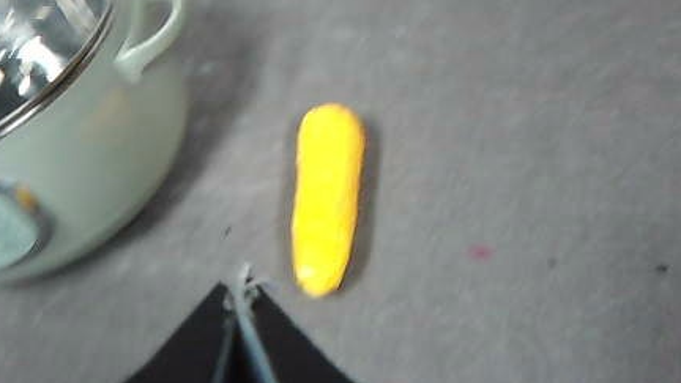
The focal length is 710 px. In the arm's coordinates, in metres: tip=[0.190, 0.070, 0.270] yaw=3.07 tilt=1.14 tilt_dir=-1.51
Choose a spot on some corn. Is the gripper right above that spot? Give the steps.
Corn: at (328, 197)
Spot straight below the gripper: below the picture
Error right in the picture ≈ -0.010 m
Error up in the picture ≈ 0.209 m
Picture right, in the arm's axes = (cos(yaw), sin(yaw)) = (cos(3.07), sin(3.07)) = (-0.997, 0.072)
Picture up, in the arm's axes = (-sin(yaw), cos(yaw)) = (-0.072, -0.997)
Move = error right · picture right + error up · picture up = -0.010 · (-0.997, 0.072) + 0.209 · (-0.072, -0.997) = (-0.005, -0.209) m
New position = tip + move = (0.190, 0.070) + (-0.005, -0.209) = (0.185, -0.139) m
Distance to move = √((-0.005)² + (-0.209)²) = 0.209 m
Lined up (within 0.02 m)? 0.209 ≥ 0.02, so no
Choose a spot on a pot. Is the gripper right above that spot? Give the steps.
Pot: at (11, 164)
Spot straight below the gripper: below the picture
Error right in the picture ≈ -0.175 m
Error up in the picture ≈ 0.205 m
Picture right, in the arm's axes = (cos(yaw), sin(yaw)) = (cos(3.07), sin(3.07)) = (-0.997, 0.072)
Picture up, in the arm's axes = (-sin(yaw), cos(yaw)) = (-0.072, -0.997)
Move = error right · picture right + error up · picture up = -0.175 · (-0.997, 0.072) + 0.205 · (-0.072, -0.997) = (0.160, -0.217) m
New position = tip + move = (0.190, 0.070) + (0.160, -0.217) = (0.350, -0.147) m
Distance to move = √(0.160² + (-0.217)²) = 0.270 m
Lined up (within 0.02 m)? 0.270 ≥ 0.02, so no
